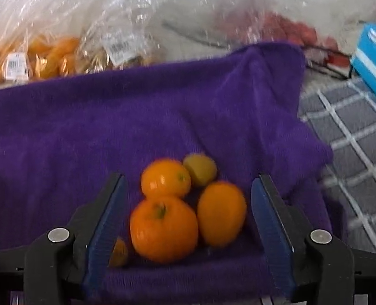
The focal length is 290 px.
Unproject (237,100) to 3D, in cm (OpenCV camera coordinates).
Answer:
(4.5, -4.7, 25.7)

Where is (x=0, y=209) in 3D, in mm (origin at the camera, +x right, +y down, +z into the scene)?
(-160, 55, 208)

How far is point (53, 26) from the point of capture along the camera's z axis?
0.320 meters

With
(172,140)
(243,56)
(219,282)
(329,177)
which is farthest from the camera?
(243,56)

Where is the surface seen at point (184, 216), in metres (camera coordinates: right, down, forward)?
(-0.002, 0.037, 0.166)

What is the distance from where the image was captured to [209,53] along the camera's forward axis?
31.2cm

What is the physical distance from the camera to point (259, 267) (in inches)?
5.56

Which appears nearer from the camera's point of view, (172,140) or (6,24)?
(172,140)

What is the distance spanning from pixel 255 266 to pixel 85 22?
13.35 inches

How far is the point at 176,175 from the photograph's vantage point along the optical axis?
0.620 feet

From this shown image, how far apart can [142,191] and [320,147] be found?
13.1 centimetres

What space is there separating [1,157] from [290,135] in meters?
0.266

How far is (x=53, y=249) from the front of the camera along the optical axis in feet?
0.236

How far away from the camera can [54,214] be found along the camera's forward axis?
0.206 m

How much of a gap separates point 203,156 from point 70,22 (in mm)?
263

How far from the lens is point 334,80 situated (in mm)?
279

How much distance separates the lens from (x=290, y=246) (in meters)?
0.077

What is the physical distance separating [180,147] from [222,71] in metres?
0.092

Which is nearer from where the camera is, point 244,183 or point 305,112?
point 244,183

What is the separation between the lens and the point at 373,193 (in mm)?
190

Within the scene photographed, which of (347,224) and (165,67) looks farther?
(165,67)

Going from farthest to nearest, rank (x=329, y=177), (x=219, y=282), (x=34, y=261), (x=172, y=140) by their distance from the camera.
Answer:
(x=172, y=140)
(x=329, y=177)
(x=219, y=282)
(x=34, y=261)

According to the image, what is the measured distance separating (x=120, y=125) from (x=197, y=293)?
0.567 ft
